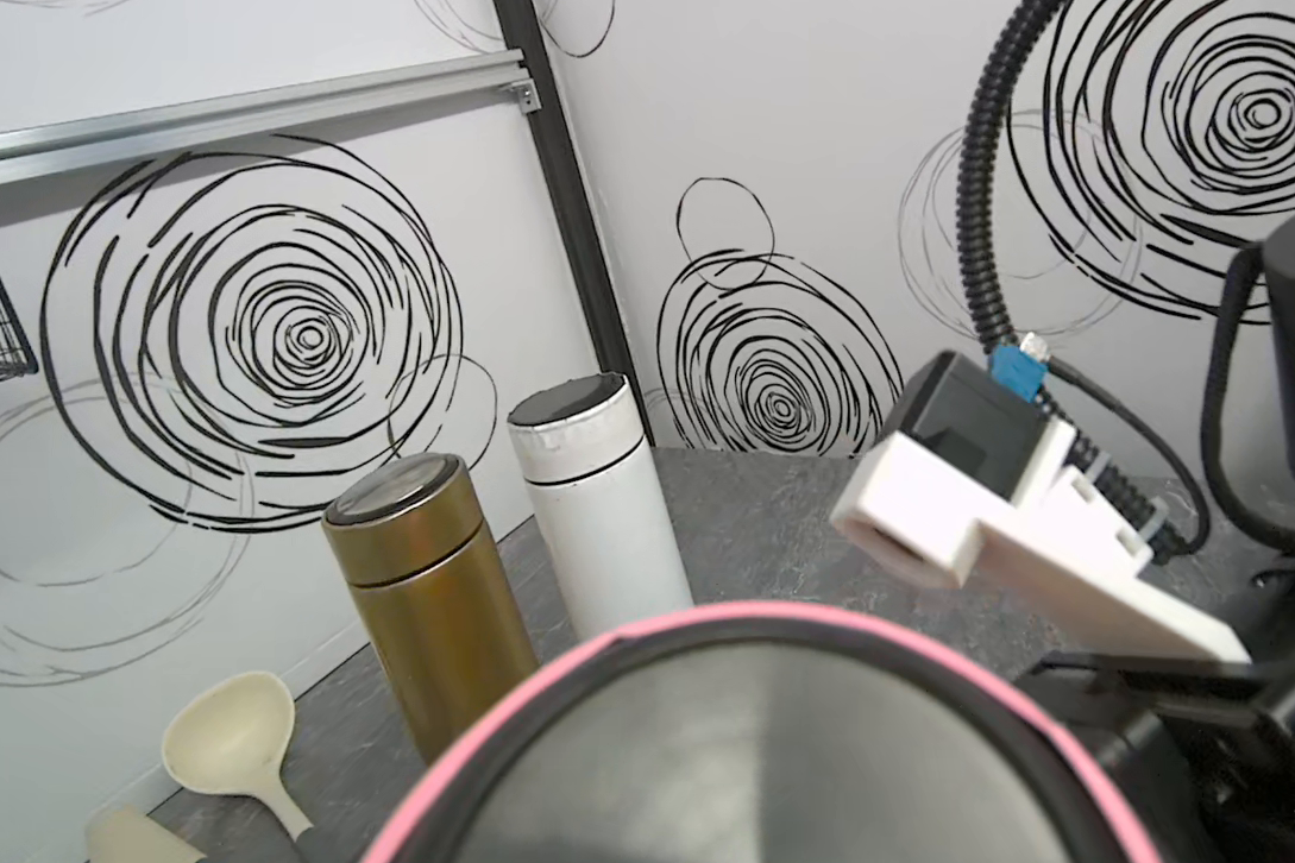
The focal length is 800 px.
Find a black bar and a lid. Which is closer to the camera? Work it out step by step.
Black bar: pixel (569, 171), depth ≈ 89.5 cm
Lid: pixel (409, 512), depth ≈ 34.4 cm
Comparison: 34.4 < 89.5
Answer: lid
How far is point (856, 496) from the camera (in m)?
0.183
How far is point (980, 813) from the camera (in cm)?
6.8
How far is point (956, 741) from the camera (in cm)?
7.3
